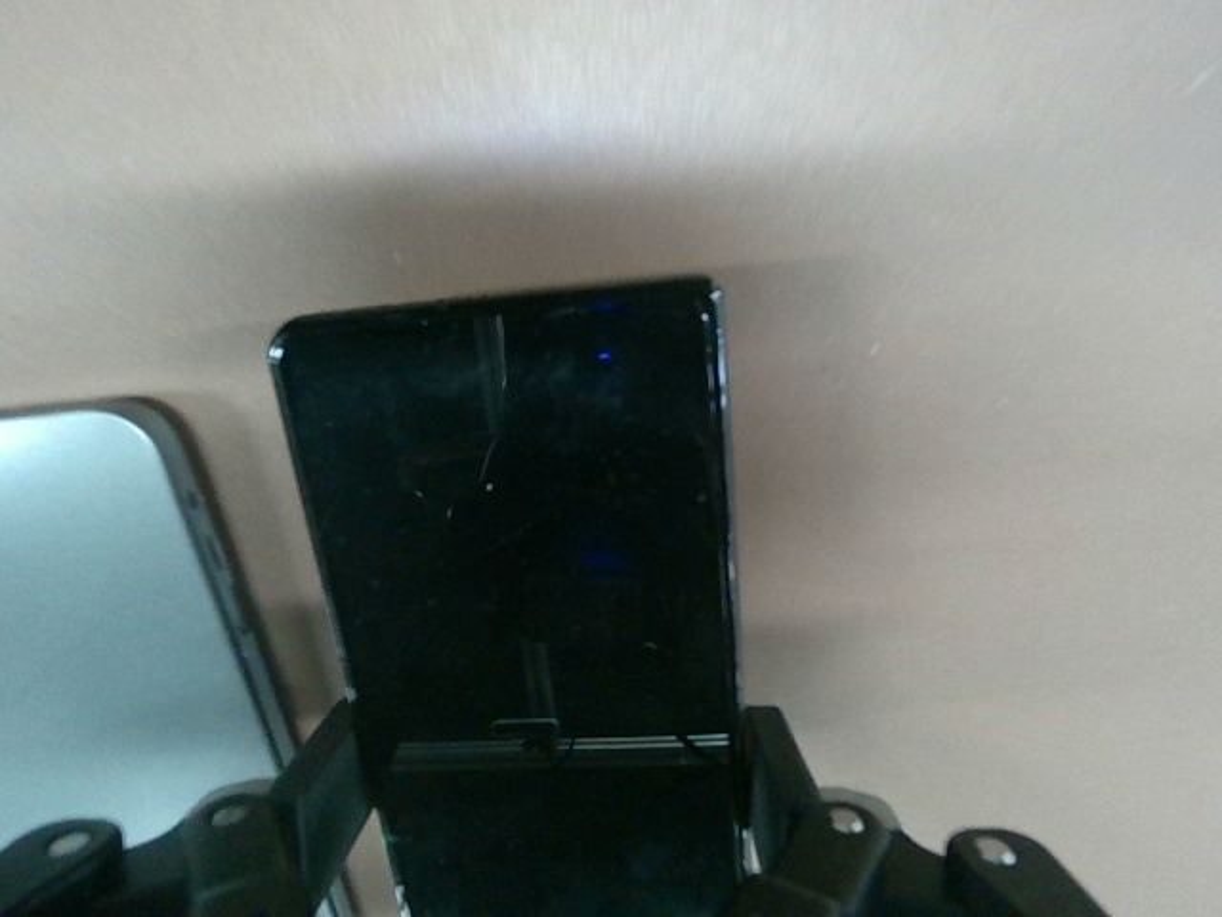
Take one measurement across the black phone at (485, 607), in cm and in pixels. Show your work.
True size ≈ 6.9 cm
Opposite edges: (333, 616), (733, 595)
Apparent size = √((733 - 333)² + (616 - 595)²) = 401 px
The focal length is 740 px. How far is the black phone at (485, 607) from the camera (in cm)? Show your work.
Distance from the camera = focal length × true size / apparent size = 740 × 6.9 / 401 = 12.7 cm
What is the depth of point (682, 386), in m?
0.113
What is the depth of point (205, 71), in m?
0.124
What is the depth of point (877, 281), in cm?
13.7
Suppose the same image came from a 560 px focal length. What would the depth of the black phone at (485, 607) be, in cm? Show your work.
Distance from the camera = focal length × true size / apparent size = 560 × 6.9 / 401 = 9.6 cm
